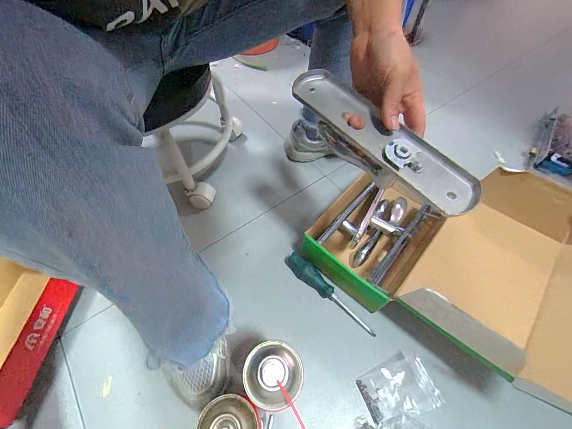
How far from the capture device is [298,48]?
0.977 m

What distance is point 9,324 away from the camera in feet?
1.545

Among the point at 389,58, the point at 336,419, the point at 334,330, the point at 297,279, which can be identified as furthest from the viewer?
the point at 297,279

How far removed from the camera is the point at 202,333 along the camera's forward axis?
0.305m

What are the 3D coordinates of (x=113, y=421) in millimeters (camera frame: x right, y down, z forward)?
(-250, 300, 392)

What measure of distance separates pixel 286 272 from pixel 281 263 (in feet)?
0.067

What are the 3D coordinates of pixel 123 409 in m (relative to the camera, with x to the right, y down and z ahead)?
(-0.240, 0.288, 0.399)

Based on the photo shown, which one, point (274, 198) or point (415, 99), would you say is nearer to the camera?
point (415, 99)

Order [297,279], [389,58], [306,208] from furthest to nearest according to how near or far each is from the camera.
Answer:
[306,208]
[297,279]
[389,58]

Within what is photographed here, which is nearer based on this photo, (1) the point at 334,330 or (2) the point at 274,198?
(1) the point at 334,330

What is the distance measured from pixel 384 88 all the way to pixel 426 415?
17.44 inches

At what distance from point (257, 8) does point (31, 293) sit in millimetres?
632

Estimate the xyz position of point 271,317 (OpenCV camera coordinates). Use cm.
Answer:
(-2.6, 18.1, 47.9)

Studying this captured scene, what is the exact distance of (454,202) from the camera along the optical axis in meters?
0.255

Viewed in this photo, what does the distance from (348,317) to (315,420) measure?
0.160 meters

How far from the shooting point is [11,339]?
46.6 centimetres

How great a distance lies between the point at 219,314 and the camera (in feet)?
1.119

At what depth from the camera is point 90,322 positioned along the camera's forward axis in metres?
0.458

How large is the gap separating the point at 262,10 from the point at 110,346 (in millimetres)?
570

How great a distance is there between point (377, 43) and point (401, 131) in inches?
3.51

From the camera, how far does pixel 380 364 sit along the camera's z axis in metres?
0.430

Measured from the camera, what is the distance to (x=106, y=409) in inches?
15.77

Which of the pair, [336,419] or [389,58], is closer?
[389,58]
